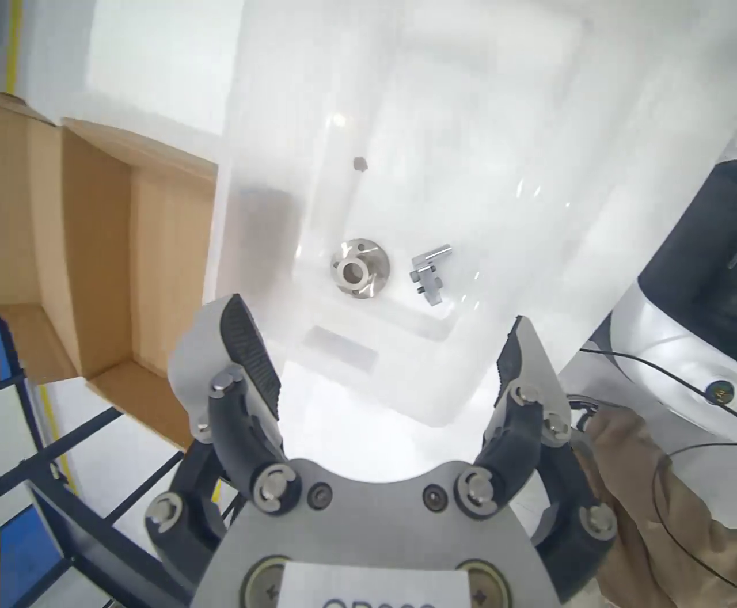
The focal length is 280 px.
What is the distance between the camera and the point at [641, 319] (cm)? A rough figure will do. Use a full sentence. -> In camera coordinates, the point at [641, 319] has a depth of 44 cm.
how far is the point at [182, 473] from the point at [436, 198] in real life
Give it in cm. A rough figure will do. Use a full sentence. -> The segment joining the point at [436, 198] and the point at [182, 473] has a length of 22 cm.
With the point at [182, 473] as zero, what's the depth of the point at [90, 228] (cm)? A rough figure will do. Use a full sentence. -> Depth-wise, the point at [90, 228] exceeds the point at [182, 473] by 21 cm.
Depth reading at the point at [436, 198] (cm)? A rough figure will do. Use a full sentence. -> From the look of it, the point at [436, 198] is 22 cm from the camera.
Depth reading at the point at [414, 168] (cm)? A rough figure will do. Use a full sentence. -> Seen from the camera, the point at [414, 168] lies at a depth of 21 cm.
